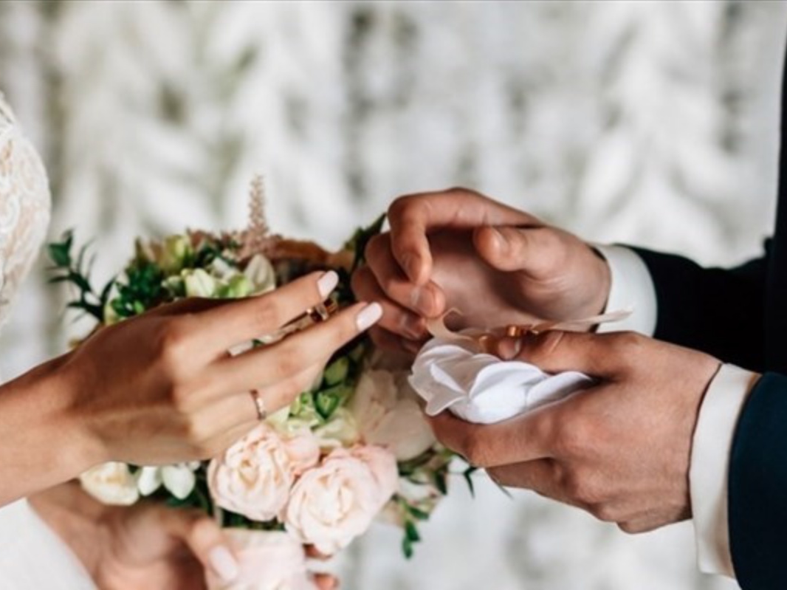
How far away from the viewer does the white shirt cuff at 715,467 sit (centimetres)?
Approximately 80.7 centimetres.
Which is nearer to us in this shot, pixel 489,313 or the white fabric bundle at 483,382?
The white fabric bundle at 483,382.
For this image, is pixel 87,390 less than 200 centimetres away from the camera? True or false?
True.
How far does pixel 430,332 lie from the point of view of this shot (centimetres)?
Approximately 91.7 centimetres.
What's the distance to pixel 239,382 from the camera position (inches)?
Approximately 29.7 inches.
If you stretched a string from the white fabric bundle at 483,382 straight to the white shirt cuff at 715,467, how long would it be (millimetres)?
Approximately 118 millimetres.
